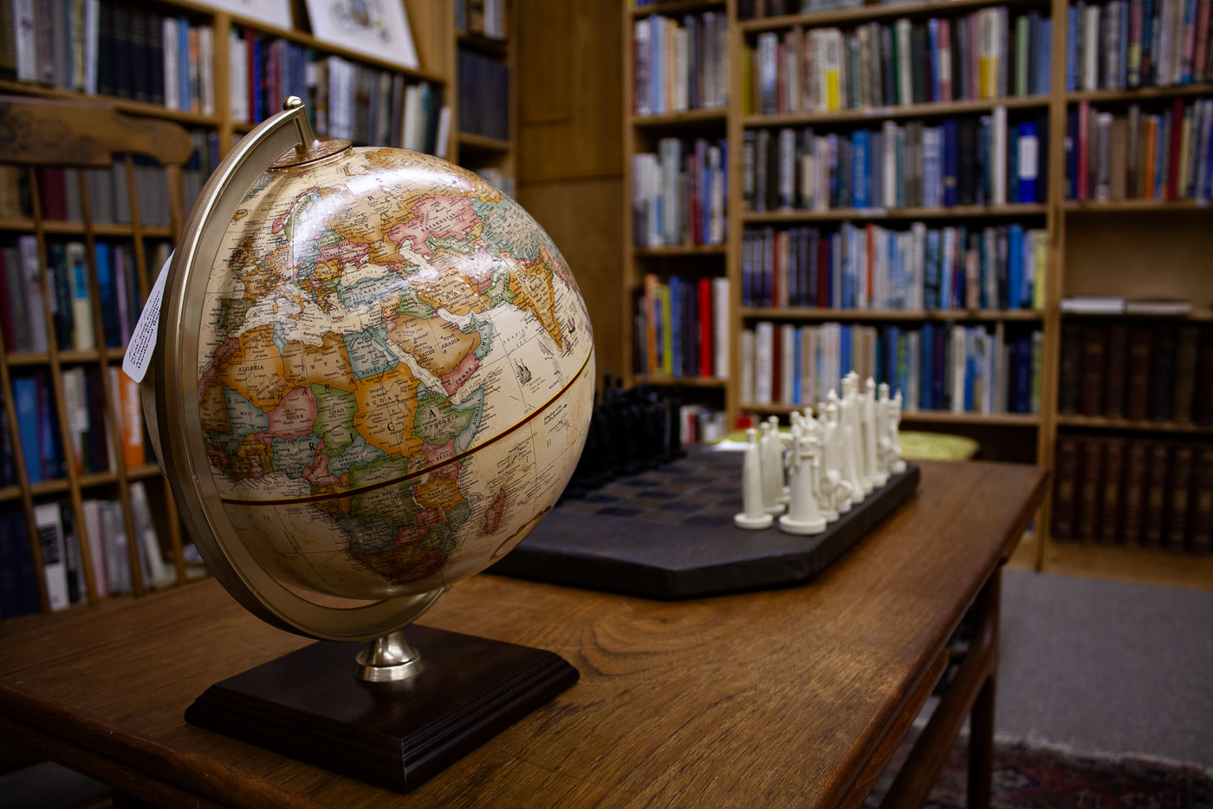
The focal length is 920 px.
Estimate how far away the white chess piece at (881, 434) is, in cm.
163.6
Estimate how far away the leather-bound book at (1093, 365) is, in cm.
343.9
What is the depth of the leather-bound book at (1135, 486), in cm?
340.0
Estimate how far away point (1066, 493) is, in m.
3.50
